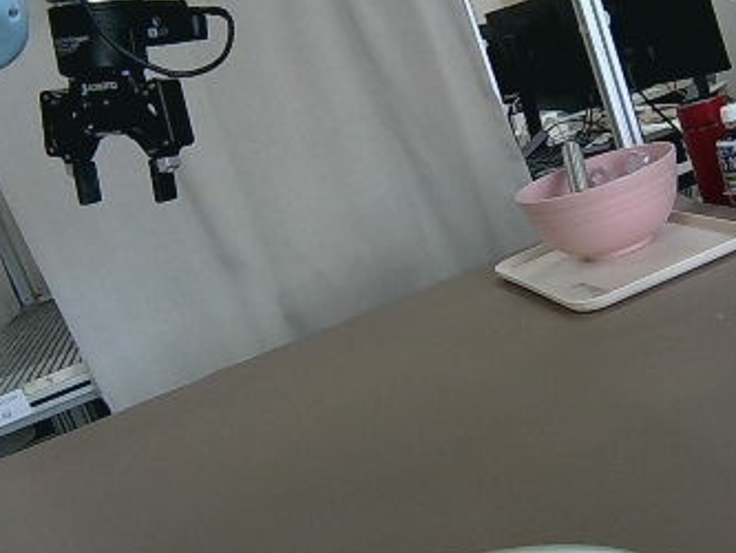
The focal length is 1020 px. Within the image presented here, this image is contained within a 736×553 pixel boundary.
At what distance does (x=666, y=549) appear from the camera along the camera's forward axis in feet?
1.868

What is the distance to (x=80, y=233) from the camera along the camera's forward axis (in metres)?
1.881

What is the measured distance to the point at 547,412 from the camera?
2.697 ft

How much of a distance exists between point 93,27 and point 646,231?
2.088 ft

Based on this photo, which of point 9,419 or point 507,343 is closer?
point 507,343

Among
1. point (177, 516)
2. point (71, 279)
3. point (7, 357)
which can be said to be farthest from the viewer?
point (7, 357)

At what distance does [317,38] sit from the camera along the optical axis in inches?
74.78

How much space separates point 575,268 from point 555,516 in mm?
559

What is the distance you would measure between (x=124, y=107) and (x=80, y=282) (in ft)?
3.562

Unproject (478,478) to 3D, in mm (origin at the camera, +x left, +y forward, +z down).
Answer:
(-82, 754, 150)

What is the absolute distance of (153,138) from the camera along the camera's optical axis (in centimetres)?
85.9

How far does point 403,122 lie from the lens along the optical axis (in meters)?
1.941

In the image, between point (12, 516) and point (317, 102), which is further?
point (317, 102)

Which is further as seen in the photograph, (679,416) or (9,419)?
(9,419)

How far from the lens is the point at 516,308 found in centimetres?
113.3

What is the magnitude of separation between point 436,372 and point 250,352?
3.190ft

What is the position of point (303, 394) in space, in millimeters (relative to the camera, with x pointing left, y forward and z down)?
(68, 1117, 127)

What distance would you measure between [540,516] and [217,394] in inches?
25.60

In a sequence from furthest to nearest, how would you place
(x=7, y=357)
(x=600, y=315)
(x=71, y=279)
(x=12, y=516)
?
(x=7, y=357)
(x=71, y=279)
(x=12, y=516)
(x=600, y=315)

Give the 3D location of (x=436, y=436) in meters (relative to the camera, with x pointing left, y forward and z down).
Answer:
(-0.058, 0.865, 0.136)

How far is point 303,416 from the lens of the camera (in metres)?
1.050

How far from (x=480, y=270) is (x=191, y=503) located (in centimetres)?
56.5

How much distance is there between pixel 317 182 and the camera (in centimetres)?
193.3
